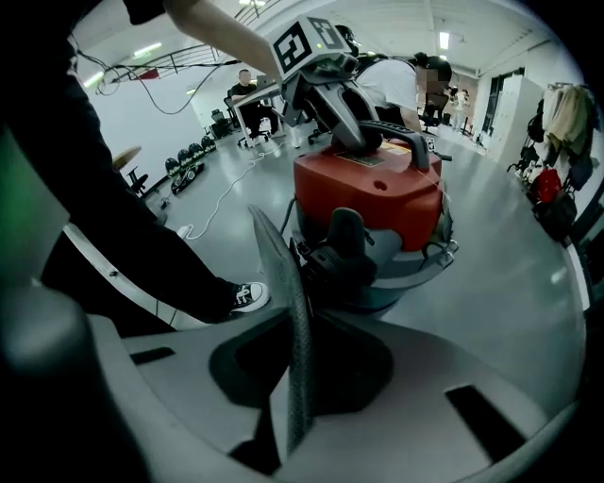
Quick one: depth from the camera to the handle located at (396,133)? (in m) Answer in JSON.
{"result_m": 0.122}
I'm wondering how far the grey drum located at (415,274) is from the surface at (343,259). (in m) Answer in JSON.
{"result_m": 0.126}
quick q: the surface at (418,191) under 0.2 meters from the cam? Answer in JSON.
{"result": true}
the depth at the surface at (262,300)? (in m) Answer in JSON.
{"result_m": 0.487}
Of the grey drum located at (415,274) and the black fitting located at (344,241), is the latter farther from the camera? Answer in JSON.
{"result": false}
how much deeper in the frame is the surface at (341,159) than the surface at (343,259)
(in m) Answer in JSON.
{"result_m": 0.034}
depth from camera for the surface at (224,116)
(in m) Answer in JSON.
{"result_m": 4.158}
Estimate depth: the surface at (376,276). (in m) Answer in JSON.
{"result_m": 0.163}
